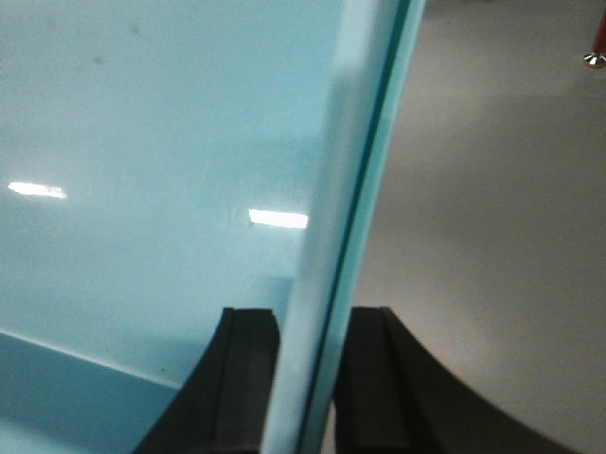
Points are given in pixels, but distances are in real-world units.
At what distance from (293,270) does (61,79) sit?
0.123 m

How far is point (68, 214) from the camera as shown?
194mm

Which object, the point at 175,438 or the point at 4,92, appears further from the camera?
the point at 4,92

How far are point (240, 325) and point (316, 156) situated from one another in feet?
0.290

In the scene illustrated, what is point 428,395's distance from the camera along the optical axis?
74 millimetres

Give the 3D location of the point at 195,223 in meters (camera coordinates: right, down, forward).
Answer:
(-0.041, 0.006, 0.179)

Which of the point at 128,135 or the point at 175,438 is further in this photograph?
the point at 128,135

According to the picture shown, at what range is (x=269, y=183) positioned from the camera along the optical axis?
6.77 inches

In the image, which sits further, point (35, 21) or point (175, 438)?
point (35, 21)

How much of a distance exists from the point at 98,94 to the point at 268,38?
0.072 meters

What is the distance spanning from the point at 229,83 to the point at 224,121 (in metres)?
0.014

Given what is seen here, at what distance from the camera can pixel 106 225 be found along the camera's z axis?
18.9 centimetres

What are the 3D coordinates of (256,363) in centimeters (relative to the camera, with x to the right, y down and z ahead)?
(-0.8, 2.9, 8.6)

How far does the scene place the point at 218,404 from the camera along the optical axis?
75 millimetres

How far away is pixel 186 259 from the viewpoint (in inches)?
7.14

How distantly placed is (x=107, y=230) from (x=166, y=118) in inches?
2.04

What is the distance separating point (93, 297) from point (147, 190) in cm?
5.3

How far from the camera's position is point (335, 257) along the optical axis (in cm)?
8.8

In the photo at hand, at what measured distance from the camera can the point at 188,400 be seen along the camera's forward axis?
0.076 metres

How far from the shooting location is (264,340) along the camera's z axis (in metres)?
0.092

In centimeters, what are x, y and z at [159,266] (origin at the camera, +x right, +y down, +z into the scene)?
(-5.6, 2.3, 18.4)
